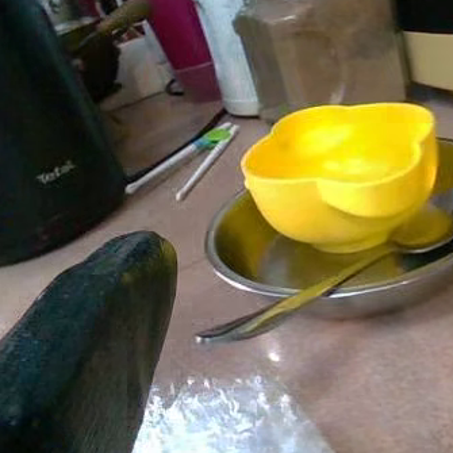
### After flipping this image so left swaps with right, is the yellow bowl at (331, 191) on the left or right?
left

### Laying a cloth over one half of the frame, right or left, which half leaves the spoon at (449, 211) uncovered?
left

